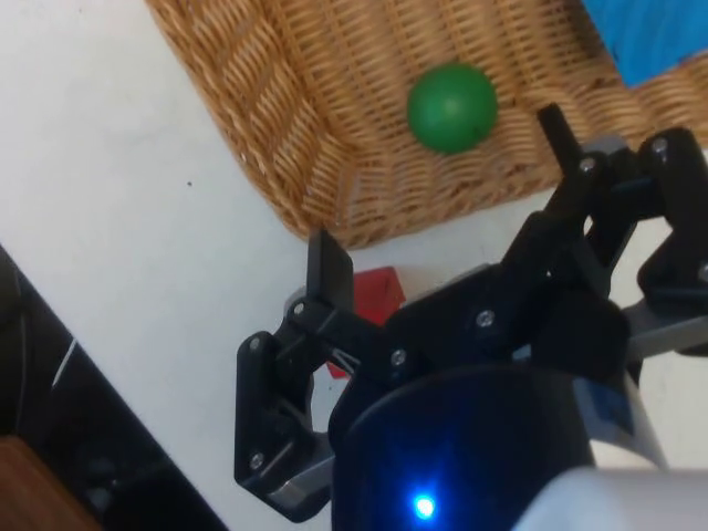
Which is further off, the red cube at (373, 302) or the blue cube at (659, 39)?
The red cube

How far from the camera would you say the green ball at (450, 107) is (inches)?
About 12.5in

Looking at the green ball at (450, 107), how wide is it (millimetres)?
About 43mm

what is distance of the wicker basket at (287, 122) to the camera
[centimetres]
About 35.5cm

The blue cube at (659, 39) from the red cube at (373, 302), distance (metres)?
About 0.208m

